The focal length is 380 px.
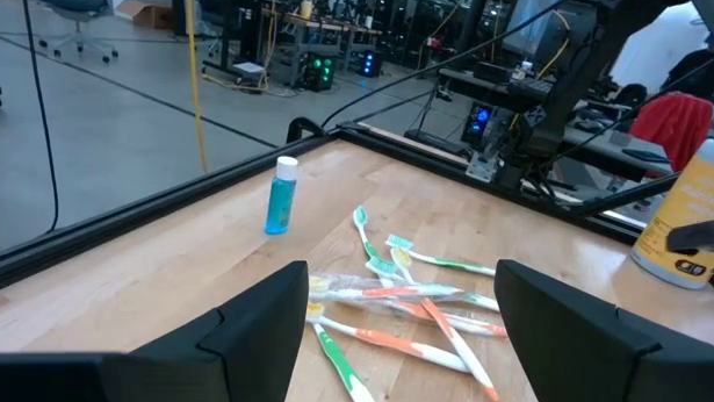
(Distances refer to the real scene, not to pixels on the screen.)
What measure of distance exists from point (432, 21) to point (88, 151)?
14.459 feet

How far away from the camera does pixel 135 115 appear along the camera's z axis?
2951mm

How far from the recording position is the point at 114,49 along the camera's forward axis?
13.671ft

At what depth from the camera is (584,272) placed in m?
0.540

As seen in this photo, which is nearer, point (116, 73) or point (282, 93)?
point (116, 73)

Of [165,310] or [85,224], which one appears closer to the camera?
[165,310]

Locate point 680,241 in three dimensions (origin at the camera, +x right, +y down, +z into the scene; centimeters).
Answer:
(28.6, 3.5, 32.1)

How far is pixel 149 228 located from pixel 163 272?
0.076 metres

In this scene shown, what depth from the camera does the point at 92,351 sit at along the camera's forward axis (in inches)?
10.45

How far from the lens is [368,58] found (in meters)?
5.553

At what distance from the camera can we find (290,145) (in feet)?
2.234

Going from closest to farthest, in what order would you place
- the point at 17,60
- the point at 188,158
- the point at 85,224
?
the point at 85,224
the point at 188,158
the point at 17,60

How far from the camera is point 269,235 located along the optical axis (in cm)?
44.2

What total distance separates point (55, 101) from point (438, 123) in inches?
132.52

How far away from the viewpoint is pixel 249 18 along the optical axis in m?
4.823

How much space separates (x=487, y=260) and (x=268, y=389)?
0.474 m

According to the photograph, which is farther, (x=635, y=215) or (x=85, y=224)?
(x=635, y=215)

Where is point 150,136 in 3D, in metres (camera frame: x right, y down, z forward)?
(-1.464, -0.456, 2.688)

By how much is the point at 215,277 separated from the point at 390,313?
17.2 centimetres

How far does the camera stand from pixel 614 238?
0.679 metres

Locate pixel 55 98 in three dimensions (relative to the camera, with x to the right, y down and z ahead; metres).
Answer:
(-2.304, -0.784, 2.906)

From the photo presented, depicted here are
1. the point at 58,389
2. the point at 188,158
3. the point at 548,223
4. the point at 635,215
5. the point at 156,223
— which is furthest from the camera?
the point at 188,158

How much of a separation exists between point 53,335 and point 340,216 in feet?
1.072
